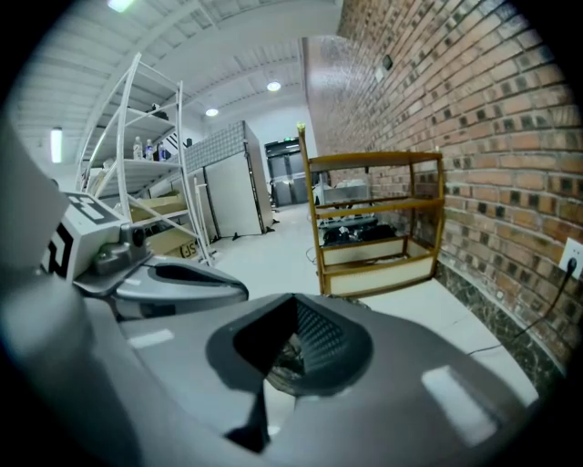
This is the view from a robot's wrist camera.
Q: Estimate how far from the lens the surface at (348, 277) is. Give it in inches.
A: 23.3
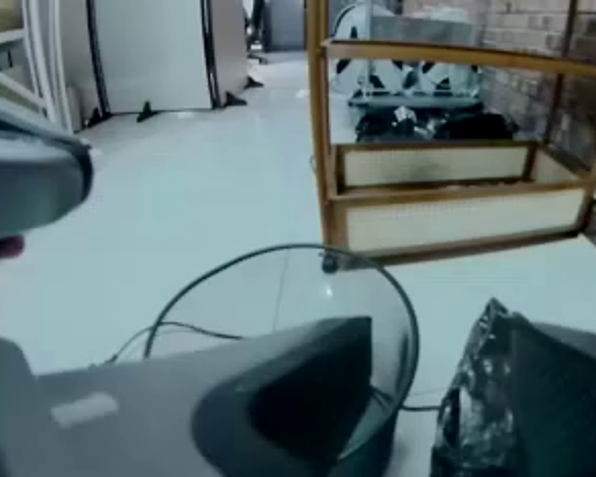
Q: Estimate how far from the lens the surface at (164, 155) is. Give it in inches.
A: 56.4
